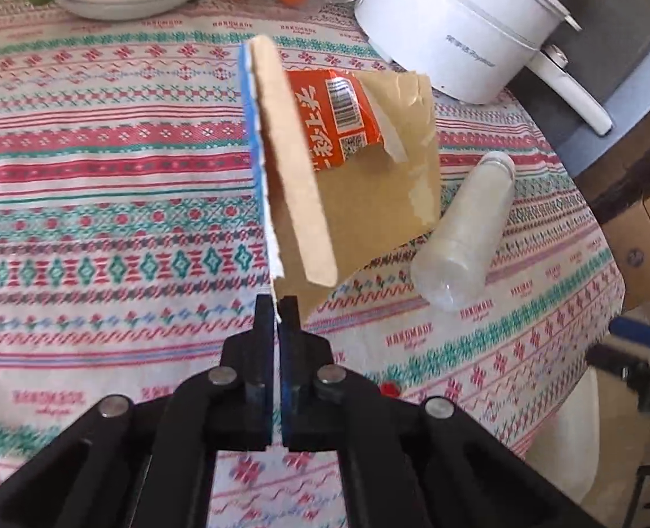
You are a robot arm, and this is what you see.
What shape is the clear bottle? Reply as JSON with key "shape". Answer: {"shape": "cylindrical"}
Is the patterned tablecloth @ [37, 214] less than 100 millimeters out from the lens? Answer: No.
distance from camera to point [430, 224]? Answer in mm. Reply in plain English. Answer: Measured from the camera, point [430, 224] is 224 millimeters away.
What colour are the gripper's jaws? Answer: Black
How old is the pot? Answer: Can't tell from the photo
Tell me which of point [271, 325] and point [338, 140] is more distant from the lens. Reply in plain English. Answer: In this photo, of point [271, 325] and point [338, 140], the more distant one is point [338, 140].
